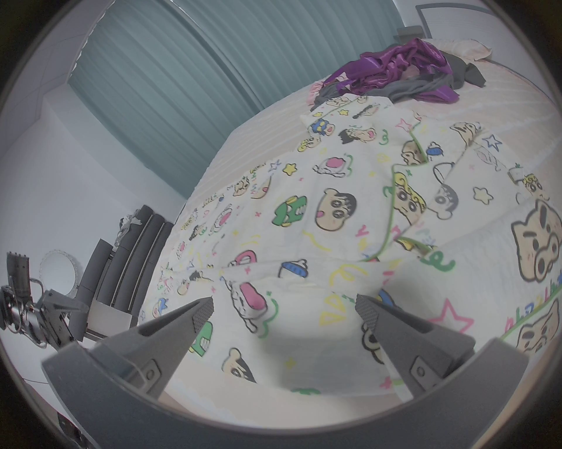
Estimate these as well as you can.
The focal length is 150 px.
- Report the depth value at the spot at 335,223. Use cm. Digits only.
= 13.2
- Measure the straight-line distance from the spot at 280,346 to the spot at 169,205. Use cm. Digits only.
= 230.2
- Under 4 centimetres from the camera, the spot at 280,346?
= No.
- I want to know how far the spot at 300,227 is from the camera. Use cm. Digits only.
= 15.6
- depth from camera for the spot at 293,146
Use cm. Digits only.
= 29.2
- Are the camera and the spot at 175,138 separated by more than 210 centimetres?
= No.
